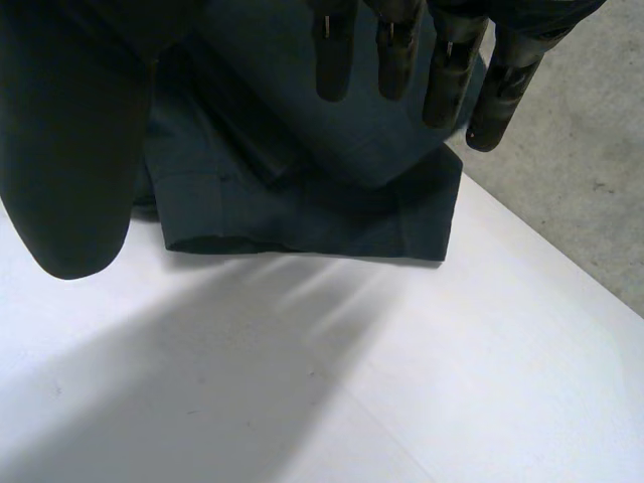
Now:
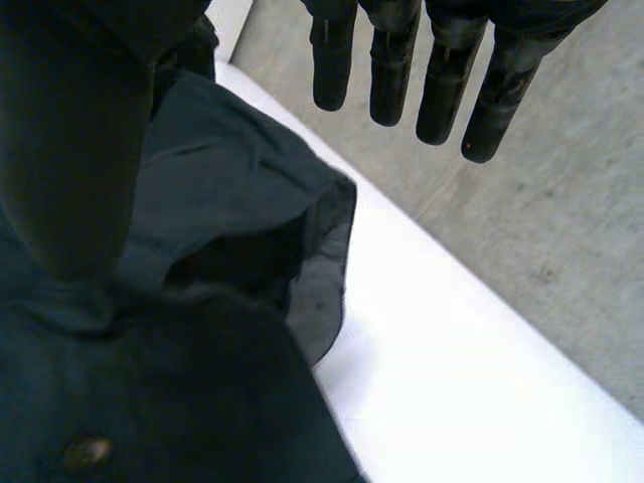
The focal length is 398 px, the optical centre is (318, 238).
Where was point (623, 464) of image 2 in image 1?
[525, 257]
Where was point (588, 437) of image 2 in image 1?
[499, 238]
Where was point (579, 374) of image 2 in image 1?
[500, 207]
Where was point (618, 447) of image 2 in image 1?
[524, 249]
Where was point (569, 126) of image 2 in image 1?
out of view
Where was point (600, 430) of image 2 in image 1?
[511, 237]
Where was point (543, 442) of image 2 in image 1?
[458, 232]
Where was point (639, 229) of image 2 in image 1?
[553, 65]
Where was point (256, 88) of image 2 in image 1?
out of view
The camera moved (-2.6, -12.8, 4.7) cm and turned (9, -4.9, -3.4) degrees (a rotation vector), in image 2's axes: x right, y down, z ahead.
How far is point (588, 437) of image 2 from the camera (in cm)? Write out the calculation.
Same point in image 1: (499, 238)
Lens distortion: small
Corrected for the turn = (499, 238) rotated by (-9, 4.9, 3.4) degrees = (543, 315)
Parallax in y = 315 - 437 = -122 px
Pixels from centre = 315 - 238 = 77 px
Depth = (focal length × move down - pixels from centre × move ahead) / parallax = (398 × (-12.8) - 77 × 4.7) / (-122) = (-5094.4 - 361.9) / (-122) = -5456.3 / (-122) = 44.7 cm
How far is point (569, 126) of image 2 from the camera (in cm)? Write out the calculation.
Same point in image 1: out of view, so can't triangulate
Estimated depth ≈ 54.8 cm
